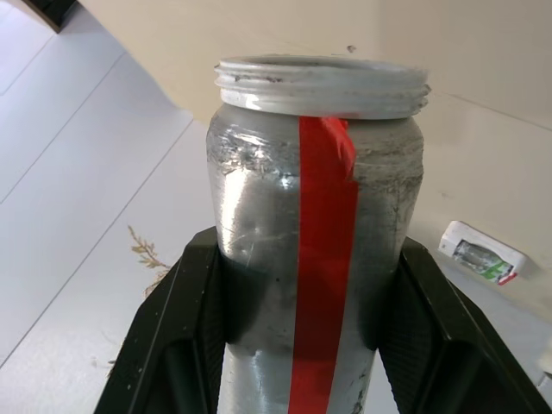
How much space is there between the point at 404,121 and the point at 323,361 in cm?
5.4

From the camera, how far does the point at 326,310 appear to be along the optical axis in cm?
7.0

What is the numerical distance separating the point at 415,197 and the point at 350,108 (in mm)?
23

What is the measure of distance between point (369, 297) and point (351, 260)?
0.012 metres

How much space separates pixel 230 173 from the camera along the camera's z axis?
6.7 centimetres

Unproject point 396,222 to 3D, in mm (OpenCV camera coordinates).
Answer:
(24, 3, 66)

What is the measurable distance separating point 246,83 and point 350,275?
0.137 ft

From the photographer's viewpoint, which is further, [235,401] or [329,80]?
[235,401]

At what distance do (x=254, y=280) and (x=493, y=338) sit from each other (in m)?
0.046

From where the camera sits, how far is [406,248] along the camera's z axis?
0.079 metres

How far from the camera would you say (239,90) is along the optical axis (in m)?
0.065

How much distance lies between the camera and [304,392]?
0.081m

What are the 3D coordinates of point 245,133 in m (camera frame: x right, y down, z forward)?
(-0.005, -0.014, 0.064)

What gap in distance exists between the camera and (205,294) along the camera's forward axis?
0.066 m

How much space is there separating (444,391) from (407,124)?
0.051 meters

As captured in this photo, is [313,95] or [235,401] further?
[235,401]

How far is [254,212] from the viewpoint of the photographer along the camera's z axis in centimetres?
6.5

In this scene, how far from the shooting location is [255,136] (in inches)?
2.47

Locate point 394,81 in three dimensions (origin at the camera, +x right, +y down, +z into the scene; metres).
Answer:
(0.021, -0.022, 0.059)

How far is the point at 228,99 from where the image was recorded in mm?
68

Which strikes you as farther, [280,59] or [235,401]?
[235,401]
